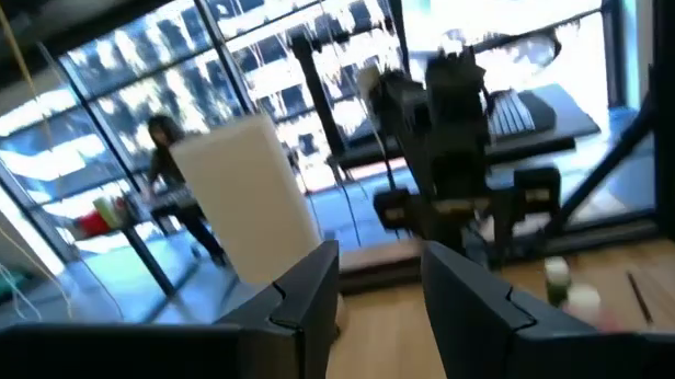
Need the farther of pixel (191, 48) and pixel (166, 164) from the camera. pixel (191, 48)
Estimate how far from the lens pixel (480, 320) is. 7 cm
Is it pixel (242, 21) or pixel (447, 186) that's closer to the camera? pixel (447, 186)
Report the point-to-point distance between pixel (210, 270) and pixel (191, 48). 199 cm
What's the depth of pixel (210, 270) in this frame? 308 cm
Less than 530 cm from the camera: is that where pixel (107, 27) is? yes
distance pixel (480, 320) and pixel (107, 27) 408 cm
